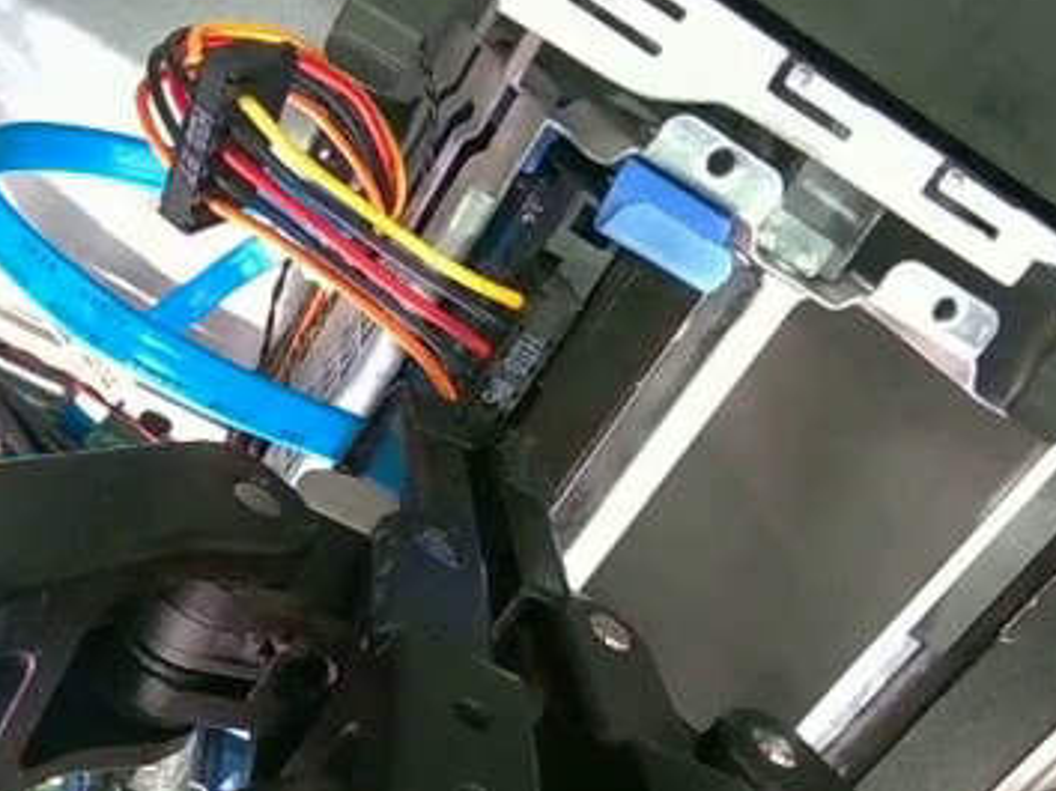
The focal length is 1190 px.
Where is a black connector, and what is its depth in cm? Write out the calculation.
Location: (246, 70)
Opposite edges: (178, 228), (260, 46)
Size in pixels = sqrt((260 - 178)**2 + (228 - 46)**2) = 200 px
Physical size ~ 2.5 cm
Distance = focal length * physical size / size in pixels = 1190 * 2.5 / 200 = 14.9 cm
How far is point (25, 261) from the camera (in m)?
0.157
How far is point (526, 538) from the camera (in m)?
0.138
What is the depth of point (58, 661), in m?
0.096
